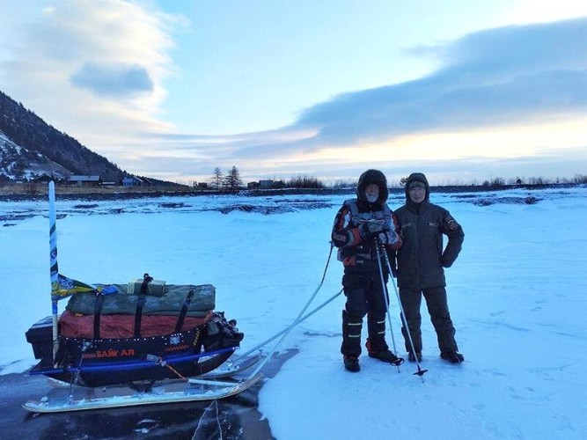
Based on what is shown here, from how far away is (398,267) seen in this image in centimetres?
505

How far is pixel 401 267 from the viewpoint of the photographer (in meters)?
5.00

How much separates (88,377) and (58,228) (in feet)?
50.4

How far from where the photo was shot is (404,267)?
16.3ft

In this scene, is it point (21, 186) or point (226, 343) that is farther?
point (21, 186)

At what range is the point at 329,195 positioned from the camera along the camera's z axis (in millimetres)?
31594

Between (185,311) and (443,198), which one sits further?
(443,198)

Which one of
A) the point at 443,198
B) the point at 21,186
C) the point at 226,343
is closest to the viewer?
the point at 226,343

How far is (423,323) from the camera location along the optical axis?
6.38 metres

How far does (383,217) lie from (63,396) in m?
3.75

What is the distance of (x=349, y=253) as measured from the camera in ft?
15.8

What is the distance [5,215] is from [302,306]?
18289mm

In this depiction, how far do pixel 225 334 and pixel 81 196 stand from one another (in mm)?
28219

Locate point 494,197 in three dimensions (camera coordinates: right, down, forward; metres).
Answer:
(11.79, -1.32, 26.06)

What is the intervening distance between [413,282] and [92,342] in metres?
3.34

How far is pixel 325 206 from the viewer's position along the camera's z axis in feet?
81.8

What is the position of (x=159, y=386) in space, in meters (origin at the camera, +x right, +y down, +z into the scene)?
(-1.35, 1.68, 4.46)

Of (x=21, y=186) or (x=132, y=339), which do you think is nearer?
(x=132, y=339)

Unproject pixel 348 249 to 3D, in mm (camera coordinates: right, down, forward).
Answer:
(605, 322, 4840)

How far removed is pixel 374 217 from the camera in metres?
4.80

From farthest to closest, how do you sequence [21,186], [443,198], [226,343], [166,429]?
[21,186] > [443,198] > [226,343] > [166,429]

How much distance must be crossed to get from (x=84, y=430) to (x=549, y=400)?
4.08 meters

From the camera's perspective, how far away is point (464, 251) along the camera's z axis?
13.4m
